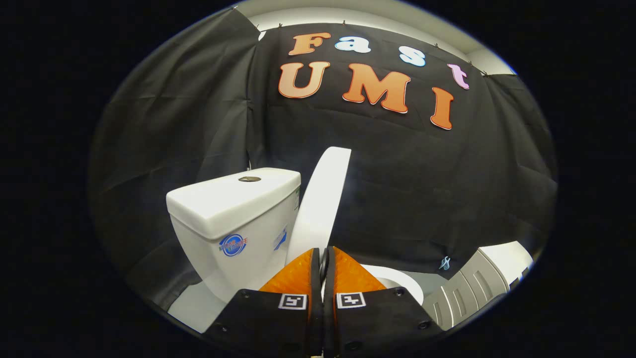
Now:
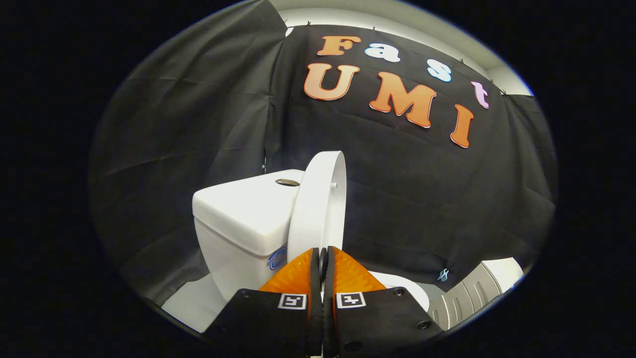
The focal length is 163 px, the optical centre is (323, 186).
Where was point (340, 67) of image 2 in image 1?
[311, 64]
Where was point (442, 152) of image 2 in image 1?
[424, 136]
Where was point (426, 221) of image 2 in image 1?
[417, 208]
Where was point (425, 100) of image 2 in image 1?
[399, 86]
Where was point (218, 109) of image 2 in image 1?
[198, 119]
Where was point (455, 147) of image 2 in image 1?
[438, 130]
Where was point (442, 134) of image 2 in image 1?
[422, 118]
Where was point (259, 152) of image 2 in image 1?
[242, 156]
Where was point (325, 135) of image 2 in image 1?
[303, 132]
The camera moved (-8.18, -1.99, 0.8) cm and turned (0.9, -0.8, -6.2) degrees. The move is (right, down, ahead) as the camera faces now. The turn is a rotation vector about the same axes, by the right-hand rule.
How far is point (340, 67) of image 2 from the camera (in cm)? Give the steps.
Match in image 1: (311, 64)
Lens distortion: too large to triangulate
Depth: about 80.7 cm
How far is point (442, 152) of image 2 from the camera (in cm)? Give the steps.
Match in image 1: (424, 136)
Lens distortion: too large to triangulate
Depth: about 75.9 cm
